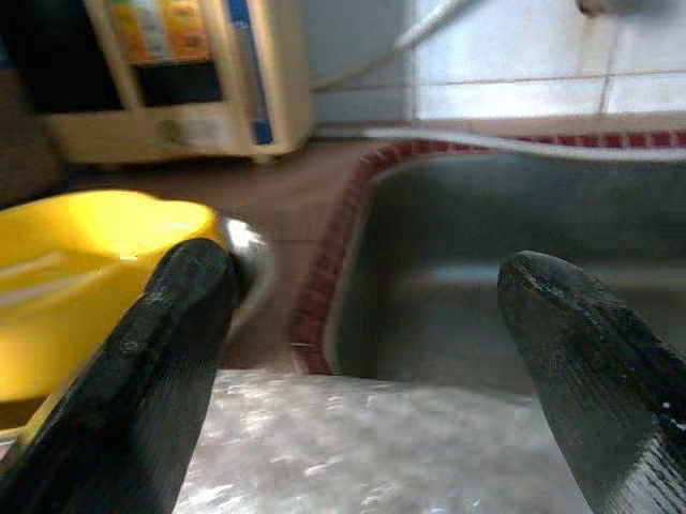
1. Would you say point 426,262 lies more than 20 cm from where the camera is?
yes
2. Tell me which of point 139,57 and point 419,169 sits nearer to the lens.
point 139,57
3. Which is further off, point 154,131 or point 569,276?
point 154,131
4. how far away is point 572,403 from the camera in this shot
Roughly is fine.
7 cm
5. What's the z-distance of point 221,436 from the camera? Roughly is fine.
12 cm
6. In three-dimensional space, how far apart are point 221,436 and point 569,276? Roughly is fine.
9 cm
